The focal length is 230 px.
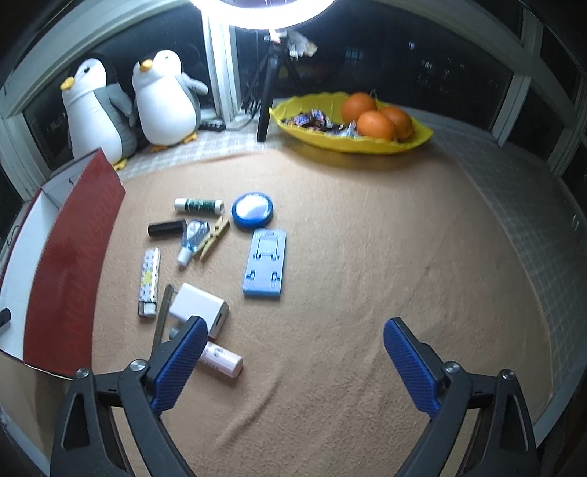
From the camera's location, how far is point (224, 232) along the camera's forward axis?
25.6cm

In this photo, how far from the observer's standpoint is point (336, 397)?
0.165 meters

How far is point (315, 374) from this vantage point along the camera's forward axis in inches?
6.95

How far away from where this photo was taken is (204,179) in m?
0.310

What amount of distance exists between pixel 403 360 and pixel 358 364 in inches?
4.31

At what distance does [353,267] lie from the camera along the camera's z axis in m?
0.234

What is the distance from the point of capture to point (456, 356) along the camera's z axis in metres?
0.175

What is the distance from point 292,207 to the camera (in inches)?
10.93

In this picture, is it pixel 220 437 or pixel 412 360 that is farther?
pixel 220 437

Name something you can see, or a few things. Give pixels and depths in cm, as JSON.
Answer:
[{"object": "white rounded charger block", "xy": [196, 306], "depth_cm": 18.5}, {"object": "patterned lighter", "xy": [149, 280], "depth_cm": 21.1}, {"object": "round blue puck", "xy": [252, 210], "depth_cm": 25.8}, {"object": "shallow yellow dish", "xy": [351, 142], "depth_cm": 29.2}, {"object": "wooden clothespin", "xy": [215, 236], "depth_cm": 24.0}, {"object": "pink-white tube", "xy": [219, 358], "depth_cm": 16.5}]

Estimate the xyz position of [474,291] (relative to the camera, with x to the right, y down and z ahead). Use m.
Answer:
(0.224, 0.046, 0.214)

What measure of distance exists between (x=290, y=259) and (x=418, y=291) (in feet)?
0.476

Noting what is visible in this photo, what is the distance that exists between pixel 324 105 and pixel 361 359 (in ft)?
1.503

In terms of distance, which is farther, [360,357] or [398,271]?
[398,271]

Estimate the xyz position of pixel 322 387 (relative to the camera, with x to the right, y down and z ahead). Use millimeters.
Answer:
(24, 114, 170)

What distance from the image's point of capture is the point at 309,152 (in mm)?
346

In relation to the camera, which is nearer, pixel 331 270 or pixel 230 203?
pixel 331 270

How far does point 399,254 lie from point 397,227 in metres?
0.041
